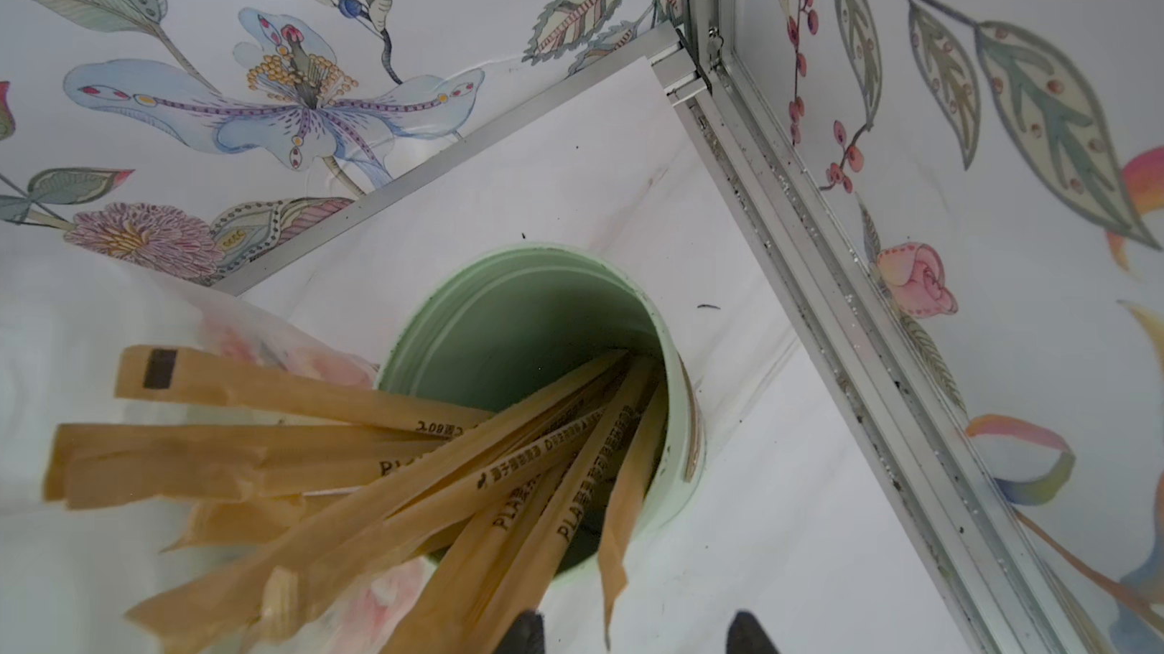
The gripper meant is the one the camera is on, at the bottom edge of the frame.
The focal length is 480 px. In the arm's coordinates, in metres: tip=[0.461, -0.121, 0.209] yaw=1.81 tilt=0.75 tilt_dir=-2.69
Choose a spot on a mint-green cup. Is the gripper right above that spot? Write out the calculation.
Mint-green cup: at (525, 314)
Going straight down, the gripper lands at: (696, 556)
Error right in the image ~ -0.063 m
Error up in the image ~ 0.099 m
Image right, in the arm's axes = (cos(yaw), sin(yaw)) = (cos(1.81), sin(1.81)) = (-0.237, 0.972)
Image up, in the arm's axes = (-sin(yaw), cos(yaw)) = (-0.972, -0.237)
Move = error right * image right + error up * image up = -0.063 * (-0.237, 0.972) + 0.099 * (-0.972, -0.237) = (-0.081, -0.085) m
Goal = tip + move = (0.461, -0.121) + (-0.081, -0.085) = (0.380, -0.206) m
Length of the move = sqrt((-0.081)**2 + (-0.085)**2) = 0.117 m
Lined up (within 0.02 m)? 0.117 >= 0.02, so no
